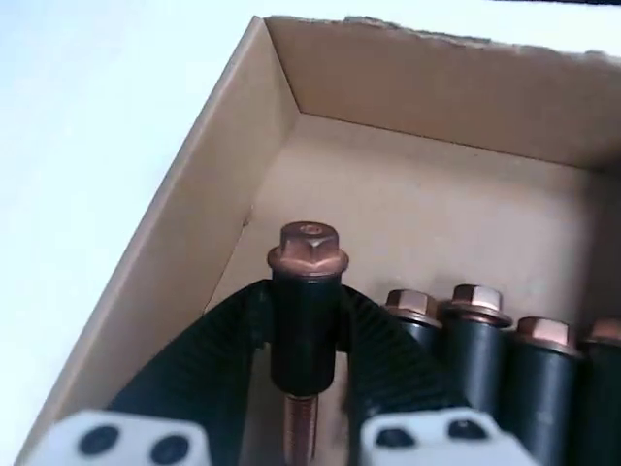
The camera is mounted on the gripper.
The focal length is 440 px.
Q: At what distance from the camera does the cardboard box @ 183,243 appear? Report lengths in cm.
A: About 14.7 cm.
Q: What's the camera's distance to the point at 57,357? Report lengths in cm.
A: Roughly 17.5 cm.
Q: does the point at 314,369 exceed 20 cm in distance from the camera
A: no
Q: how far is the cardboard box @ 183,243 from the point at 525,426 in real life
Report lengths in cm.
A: Around 11.6 cm, point to point.
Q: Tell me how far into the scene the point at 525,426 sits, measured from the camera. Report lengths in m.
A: Roughly 0.120 m from the viewpoint.
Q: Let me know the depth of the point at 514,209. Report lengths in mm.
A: I'd say 164 mm.
